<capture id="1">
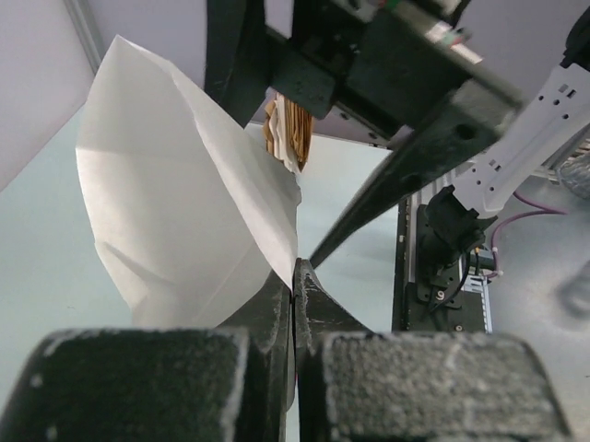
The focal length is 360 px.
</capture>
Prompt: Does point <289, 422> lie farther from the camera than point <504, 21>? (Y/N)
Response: N

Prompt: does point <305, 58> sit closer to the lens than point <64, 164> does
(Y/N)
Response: Y

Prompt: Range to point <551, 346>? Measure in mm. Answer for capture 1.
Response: Approx. 536 millimetres

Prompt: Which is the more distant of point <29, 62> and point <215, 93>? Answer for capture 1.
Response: Point <29, 62>

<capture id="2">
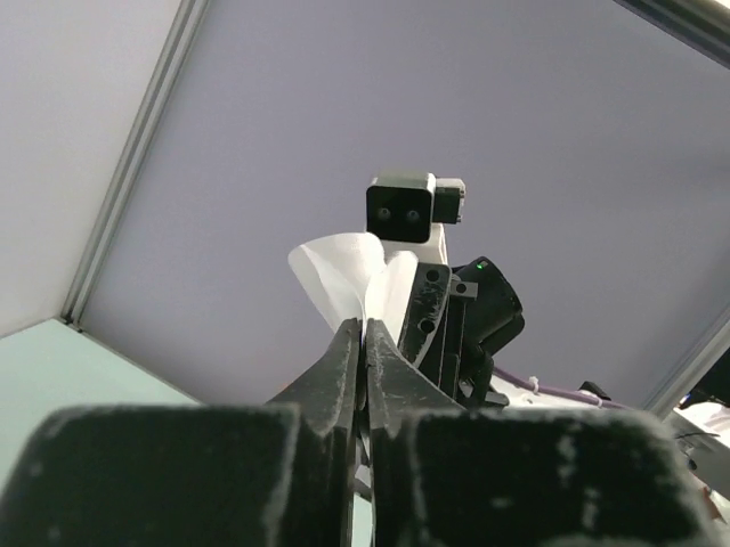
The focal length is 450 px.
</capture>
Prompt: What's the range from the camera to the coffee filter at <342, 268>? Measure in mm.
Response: Approx. 168 millimetres

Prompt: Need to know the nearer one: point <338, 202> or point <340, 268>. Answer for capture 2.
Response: Point <340, 268>

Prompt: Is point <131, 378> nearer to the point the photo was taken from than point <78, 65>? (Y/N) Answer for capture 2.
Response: N

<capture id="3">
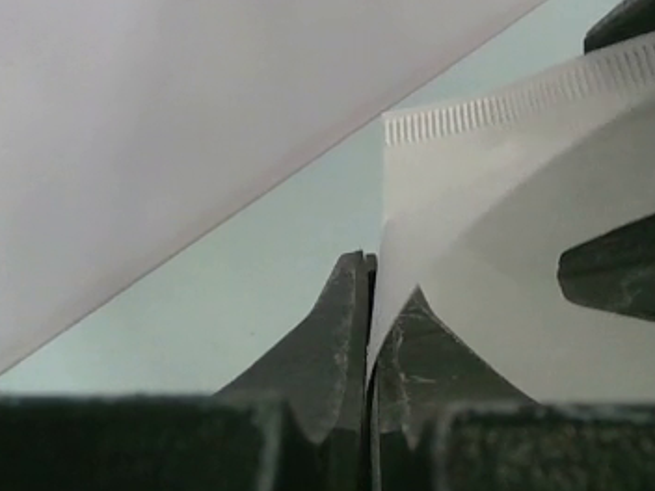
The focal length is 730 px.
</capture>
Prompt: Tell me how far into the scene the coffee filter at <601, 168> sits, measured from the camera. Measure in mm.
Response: Approx. 135 millimetres

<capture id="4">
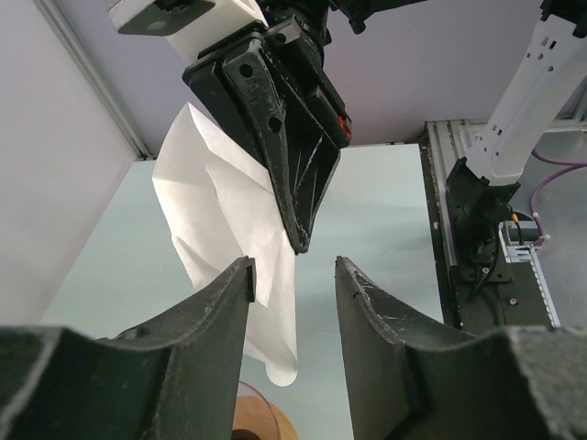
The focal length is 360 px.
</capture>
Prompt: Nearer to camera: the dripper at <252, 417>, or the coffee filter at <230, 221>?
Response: The coffee filter

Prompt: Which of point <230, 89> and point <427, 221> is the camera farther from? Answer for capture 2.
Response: Point <230, 89>

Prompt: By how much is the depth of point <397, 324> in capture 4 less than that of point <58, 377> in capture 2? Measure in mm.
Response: 637 millimetres

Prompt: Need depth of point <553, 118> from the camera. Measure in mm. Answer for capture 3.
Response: Approx. 142 millimetres

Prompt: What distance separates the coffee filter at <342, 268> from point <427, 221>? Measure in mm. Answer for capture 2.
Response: Approx. 134 millimetres

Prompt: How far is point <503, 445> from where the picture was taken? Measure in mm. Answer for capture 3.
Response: Approx. 34 millimetres

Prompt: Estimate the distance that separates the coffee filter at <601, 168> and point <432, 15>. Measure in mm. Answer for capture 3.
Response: Approx. 652 millimetres

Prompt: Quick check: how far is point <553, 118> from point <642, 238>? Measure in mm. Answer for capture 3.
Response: Approx. 43 millimetres

